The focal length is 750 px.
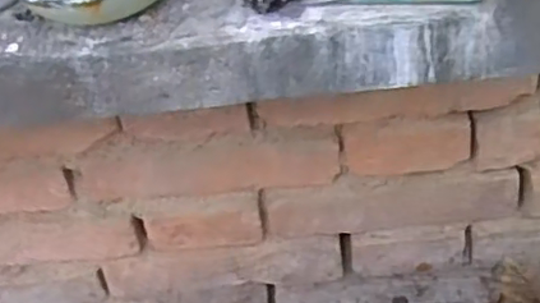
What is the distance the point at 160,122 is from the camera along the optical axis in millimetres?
664

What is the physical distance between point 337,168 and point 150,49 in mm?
271

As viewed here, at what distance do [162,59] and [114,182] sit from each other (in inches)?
10.40

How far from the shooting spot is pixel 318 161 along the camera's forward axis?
0.686 meters

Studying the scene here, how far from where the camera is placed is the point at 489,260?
2.470 feet

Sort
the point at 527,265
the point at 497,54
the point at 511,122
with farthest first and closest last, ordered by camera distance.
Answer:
1. the point at 527,265
2. the point at 511,122
3. the point at 497,54

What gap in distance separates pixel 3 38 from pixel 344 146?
0.310 metres

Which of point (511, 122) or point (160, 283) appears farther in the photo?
point (160, 283)

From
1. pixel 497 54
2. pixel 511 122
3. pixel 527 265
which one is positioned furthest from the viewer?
pixel 527 265

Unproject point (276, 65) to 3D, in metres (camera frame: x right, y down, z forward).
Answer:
(0.004, -0.054, 0.472)

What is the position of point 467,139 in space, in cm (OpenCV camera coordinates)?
(17.7, -1.0, 66.5)

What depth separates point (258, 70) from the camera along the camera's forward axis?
0.474 meters

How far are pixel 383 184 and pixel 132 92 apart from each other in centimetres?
29.7

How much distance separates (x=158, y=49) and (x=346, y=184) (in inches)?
11.35

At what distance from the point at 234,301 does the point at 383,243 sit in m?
0.175

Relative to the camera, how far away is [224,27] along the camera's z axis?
47.4 cm

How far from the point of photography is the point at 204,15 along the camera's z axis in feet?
1.603

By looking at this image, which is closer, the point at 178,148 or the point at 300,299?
the point at 178,148

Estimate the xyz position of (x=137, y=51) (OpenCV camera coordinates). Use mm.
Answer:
(-83, -62, 469)

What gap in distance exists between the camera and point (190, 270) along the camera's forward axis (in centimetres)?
77.2

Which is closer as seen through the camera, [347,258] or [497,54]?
[497,54]

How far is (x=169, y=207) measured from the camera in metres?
0.722

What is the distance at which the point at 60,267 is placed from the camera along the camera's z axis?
0.775 meters
